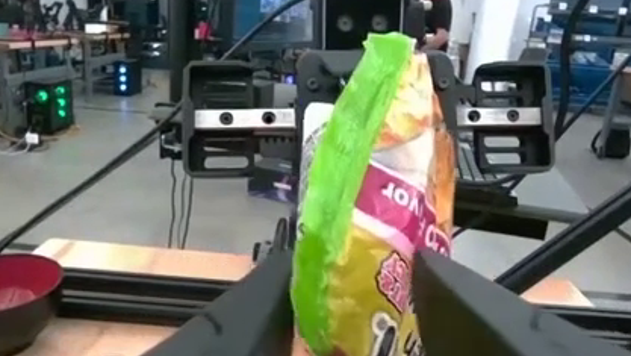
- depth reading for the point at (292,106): 24.5 centimetres
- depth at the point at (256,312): 7.4 centimetres
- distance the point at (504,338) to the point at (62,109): 482.3 centimetres
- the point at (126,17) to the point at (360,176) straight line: 570.1 centimetres
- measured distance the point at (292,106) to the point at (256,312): 17.9 centimetres
